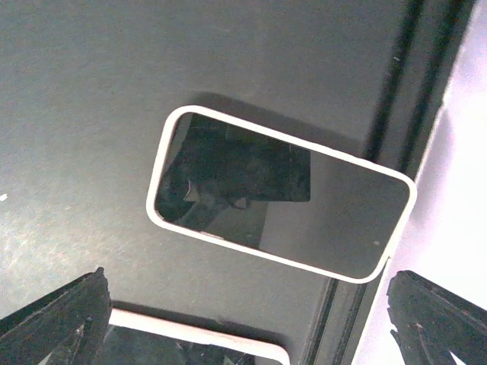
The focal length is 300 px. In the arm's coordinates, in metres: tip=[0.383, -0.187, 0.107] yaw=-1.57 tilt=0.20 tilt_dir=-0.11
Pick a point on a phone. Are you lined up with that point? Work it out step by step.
Phone: at (240, 185)
Going straight down, the gripper lands at: (244, 201)
Error right in the image ≈ -0.003 m
Error up in the image ≈ 0.010 m
Image right, in the arm's axes = (cos(yaw), sin(yaw)) = (cos(-1.57), sin(-1.57)) = (0.001, -1.000)
Image up, in the arm's axes = (-sin(yaw), cos(yaw)) = (1.000, 0.001)
Move = error right × image right + error up × image up = -0.003 × (0.001, -1.000) + 0.010 × (1.000, 0.001) = (0.010, 0.003) m
Target = tip + move = (0.383, -0.187) + (0.010, 0.003) = (0.393, -0.184) m
Length of the move = √(0.010² + 0.003²) = 0.010 m
Lined up (within 0.02 m)? 0.010 < 0.02, so yes
